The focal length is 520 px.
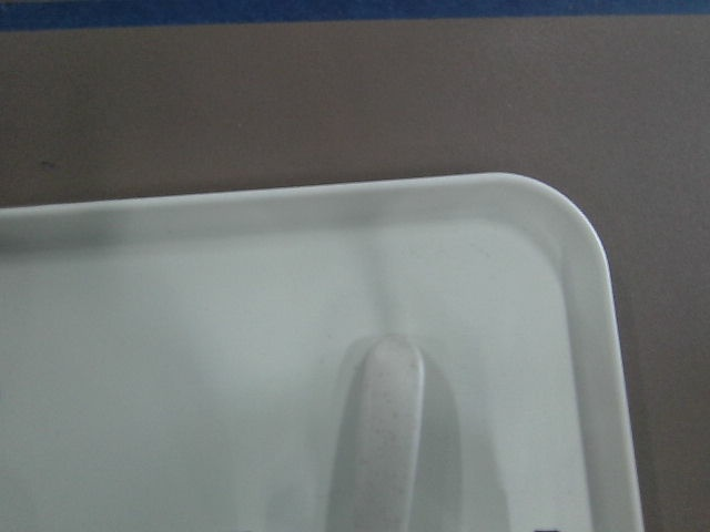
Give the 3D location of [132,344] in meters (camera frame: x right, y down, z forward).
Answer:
(-0.067, 0.023, 0.156)

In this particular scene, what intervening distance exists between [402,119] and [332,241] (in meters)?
0.047

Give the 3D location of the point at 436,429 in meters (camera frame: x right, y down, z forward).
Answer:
(0.025, 0.049, 0.159)

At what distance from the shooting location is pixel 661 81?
0.178 metres

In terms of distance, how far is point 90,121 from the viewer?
165 millimetres

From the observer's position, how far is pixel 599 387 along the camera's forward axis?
0.525 ft

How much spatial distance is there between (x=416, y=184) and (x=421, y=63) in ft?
0.155

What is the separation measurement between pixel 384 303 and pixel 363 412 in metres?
0.034

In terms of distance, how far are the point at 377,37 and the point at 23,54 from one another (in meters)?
0.116

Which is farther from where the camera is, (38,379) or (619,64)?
(619,64)

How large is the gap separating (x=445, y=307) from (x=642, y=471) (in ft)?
0.268

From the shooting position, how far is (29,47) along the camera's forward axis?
16.7 centimetres

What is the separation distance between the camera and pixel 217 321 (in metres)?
0.159

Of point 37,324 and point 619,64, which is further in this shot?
point 619,64

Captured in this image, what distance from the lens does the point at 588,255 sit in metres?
0.160

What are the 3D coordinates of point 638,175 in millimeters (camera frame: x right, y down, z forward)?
(95, -32, 174)

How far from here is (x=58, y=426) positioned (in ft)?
0.499

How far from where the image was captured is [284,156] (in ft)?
0.549

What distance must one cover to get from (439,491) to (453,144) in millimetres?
110

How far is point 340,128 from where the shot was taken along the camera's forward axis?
17.0 centimetres
